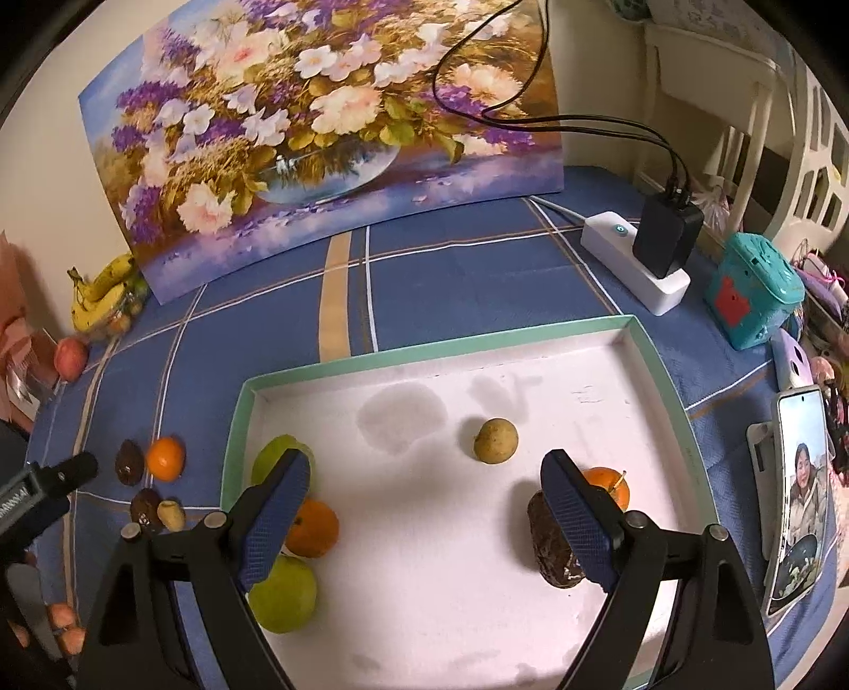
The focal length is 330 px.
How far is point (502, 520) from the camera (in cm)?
16.7
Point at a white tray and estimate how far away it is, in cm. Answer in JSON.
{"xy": [434, 595], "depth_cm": 14.9}
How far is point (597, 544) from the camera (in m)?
0.065
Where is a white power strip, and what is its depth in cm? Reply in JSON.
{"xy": [608, 235], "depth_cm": 25.3}
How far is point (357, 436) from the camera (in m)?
0.212
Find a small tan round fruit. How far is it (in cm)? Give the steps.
Pixel: (496, 441)
Endpoints: (484, 462), (509, 421)
Size in the image = sqrt((509 - 484)^2 + (462 - 421)^2) = 48 px
Physical size: about 2.7 cm
Depth = focal length * physical size / size in the image = 330 * 2.7 / 48 = 18.6 cm
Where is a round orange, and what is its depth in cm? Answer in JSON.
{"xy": [166, 456], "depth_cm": 19.8}
